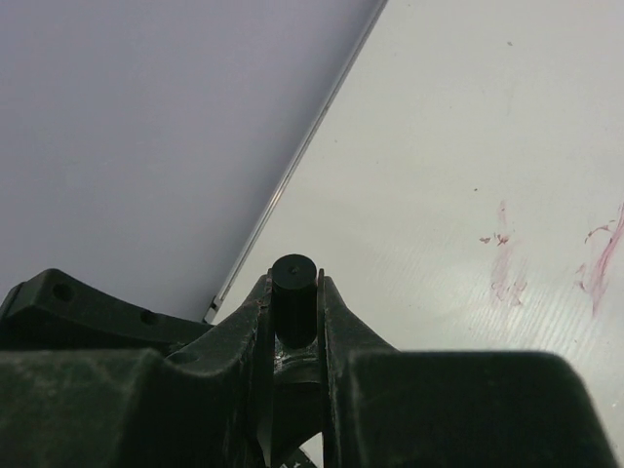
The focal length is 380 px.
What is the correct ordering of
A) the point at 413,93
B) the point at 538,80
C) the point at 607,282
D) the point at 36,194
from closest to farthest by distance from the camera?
the point at 607,282 → the point at 538,80 → the point at 36,194 → the point at 413,93

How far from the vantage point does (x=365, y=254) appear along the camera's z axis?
443 millimetres

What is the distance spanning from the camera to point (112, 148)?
0.455 m

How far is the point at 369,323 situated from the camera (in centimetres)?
40.9

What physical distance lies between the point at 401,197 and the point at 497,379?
0.420 m

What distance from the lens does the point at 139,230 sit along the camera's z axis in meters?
0.508

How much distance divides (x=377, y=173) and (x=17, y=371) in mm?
463

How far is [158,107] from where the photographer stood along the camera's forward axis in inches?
18.72

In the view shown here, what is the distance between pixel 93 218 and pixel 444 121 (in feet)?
1.435

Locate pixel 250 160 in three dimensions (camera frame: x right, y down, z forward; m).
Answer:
(-0.099, -0.116, 0.586)

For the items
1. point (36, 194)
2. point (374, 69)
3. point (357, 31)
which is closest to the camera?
point (36, 194)

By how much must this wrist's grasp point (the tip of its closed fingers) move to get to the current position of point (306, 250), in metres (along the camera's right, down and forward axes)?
(-0.004, -0.001, 0.352)

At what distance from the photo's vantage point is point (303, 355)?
0.144 m

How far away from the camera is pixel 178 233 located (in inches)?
21.52

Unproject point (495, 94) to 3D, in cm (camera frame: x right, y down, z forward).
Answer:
(19.9, -15.6, 41.6)

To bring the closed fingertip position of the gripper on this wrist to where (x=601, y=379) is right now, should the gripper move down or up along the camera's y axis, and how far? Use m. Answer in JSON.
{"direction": "down", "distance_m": 0.086}

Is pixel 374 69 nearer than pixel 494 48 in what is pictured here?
No

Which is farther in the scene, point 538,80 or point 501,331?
point 538,80

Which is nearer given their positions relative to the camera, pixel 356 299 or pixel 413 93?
pixel 356 299

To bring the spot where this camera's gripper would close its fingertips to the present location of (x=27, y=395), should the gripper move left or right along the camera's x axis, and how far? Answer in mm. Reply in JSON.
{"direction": "left", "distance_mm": 19}

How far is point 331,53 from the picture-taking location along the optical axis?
624 mm

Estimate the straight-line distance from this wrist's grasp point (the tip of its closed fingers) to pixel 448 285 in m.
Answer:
0.262

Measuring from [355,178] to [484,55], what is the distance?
207 millimetres

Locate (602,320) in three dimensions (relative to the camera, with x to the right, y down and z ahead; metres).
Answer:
(0.220, 0.065, 0.290)

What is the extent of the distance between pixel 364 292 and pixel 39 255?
37.7 centimetres

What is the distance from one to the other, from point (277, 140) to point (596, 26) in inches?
16.30

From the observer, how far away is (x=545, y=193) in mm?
347
